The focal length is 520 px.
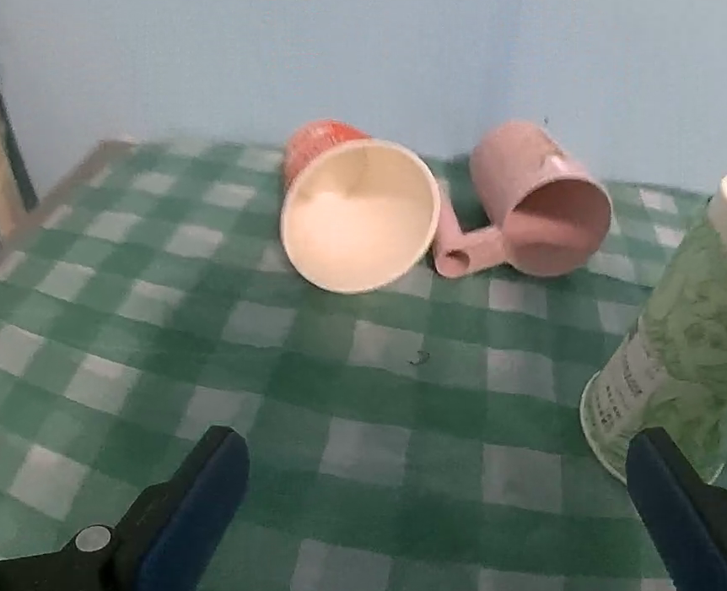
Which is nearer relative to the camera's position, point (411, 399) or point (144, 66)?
point (411, 399)

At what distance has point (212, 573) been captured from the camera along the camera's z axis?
0.582ft

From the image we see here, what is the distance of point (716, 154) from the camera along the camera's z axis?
39.7 centimetres

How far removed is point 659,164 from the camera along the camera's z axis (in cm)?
41.6

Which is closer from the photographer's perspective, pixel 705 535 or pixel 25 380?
pixel 705 535

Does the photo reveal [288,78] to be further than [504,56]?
Yes

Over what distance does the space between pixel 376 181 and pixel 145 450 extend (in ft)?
0.622

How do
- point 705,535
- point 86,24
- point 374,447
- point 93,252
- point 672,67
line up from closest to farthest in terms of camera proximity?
1. point 705,535
2. point 374,447
3. point 93,252
4. point 672,67
5. point 86,24

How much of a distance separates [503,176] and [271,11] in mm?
235

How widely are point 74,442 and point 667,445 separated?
0.241 meters

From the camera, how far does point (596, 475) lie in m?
0.212

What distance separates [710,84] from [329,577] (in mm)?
468

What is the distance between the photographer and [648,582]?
0.170m

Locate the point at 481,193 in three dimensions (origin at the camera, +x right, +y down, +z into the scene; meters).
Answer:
(0.079, -0.069, 0.339)

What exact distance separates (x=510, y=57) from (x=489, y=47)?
0.064ft

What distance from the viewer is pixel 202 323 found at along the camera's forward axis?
0.908 ft

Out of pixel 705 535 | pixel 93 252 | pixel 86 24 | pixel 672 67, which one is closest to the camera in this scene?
pixel 705 535

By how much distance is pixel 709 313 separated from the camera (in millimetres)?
155

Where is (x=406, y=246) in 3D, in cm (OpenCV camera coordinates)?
(2.5, -2.9, 30.4)

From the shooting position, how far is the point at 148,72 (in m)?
0.411

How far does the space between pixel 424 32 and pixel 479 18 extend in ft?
0.147

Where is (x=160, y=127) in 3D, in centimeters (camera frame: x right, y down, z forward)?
(-19.6, -15.6, 44.7)

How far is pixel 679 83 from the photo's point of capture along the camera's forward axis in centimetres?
36.1
